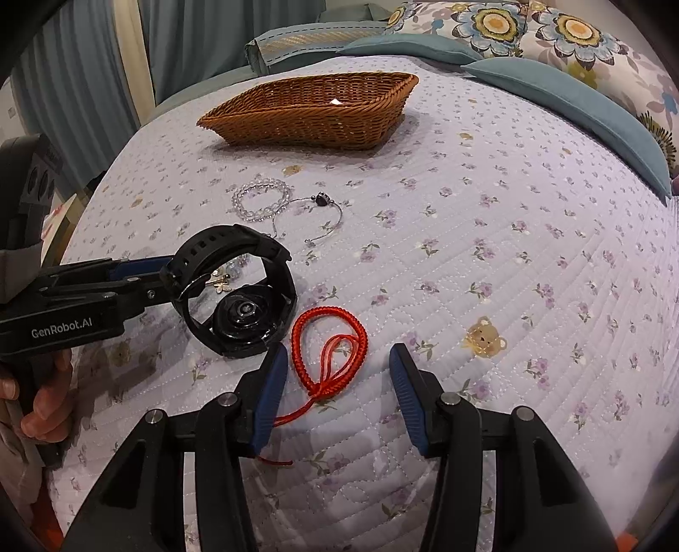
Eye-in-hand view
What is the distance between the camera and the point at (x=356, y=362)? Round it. 12 cm
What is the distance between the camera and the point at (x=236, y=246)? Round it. 10 cm
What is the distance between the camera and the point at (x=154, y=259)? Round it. 16 cm
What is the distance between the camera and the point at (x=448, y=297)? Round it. 14 cm
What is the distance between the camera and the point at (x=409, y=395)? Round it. 9 cm
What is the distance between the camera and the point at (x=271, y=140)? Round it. 30 cm
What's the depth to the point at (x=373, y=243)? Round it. 17 cm
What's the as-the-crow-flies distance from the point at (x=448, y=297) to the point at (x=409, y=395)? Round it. 7 cm
